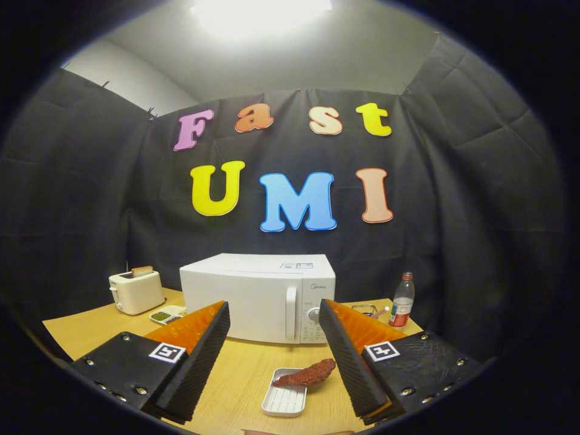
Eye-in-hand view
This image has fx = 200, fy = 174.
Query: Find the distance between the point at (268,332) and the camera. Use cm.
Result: 41.4
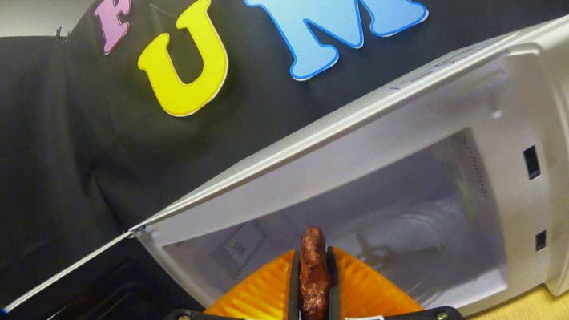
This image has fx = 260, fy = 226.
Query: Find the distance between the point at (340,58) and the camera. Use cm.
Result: 49.1
